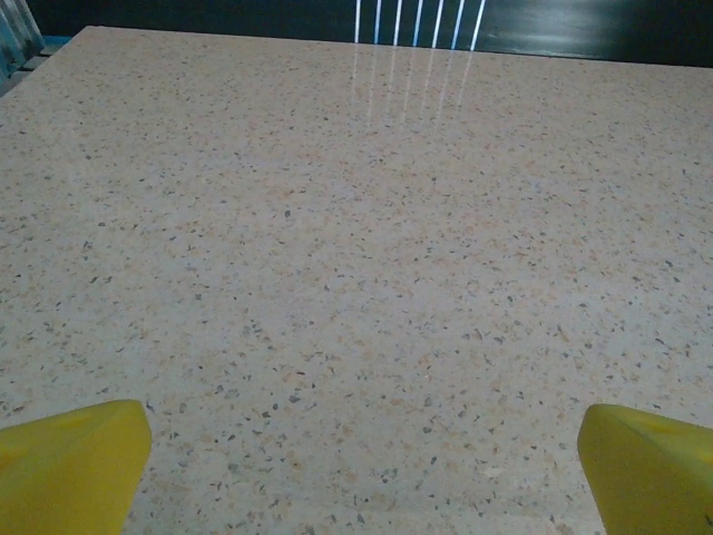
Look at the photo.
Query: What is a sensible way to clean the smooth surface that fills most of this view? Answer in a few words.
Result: Wipe it with a soft cloth.
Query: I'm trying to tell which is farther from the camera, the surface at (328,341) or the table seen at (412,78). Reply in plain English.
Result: Between the surface at (328,341) and the table seen at (412,78), the greater distance from the camera belongs to the table seen at (412,78).
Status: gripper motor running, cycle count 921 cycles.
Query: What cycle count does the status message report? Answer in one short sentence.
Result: The cycle count is 921 cycles.
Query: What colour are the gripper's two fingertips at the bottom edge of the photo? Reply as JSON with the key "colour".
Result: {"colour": "yellow"}
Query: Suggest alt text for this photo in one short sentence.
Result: Two gripper fingers reach over an empty speckled tabletop.
